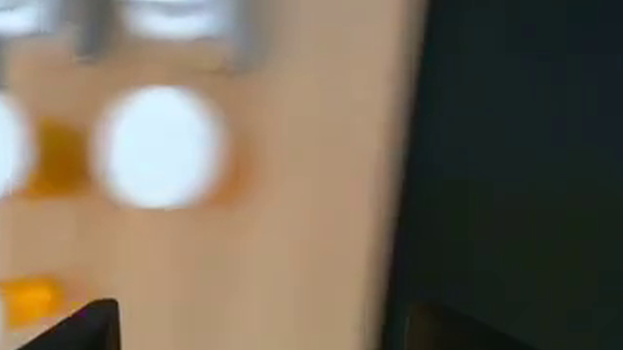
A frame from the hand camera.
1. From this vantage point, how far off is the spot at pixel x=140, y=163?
22.8 centimetres
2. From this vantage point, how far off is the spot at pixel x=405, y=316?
32.4 centimetres
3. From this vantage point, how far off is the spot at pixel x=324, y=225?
28.5 centimetres
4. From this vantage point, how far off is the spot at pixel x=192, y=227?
28.9 centimetres
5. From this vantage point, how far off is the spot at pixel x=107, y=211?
29.3 centimetres
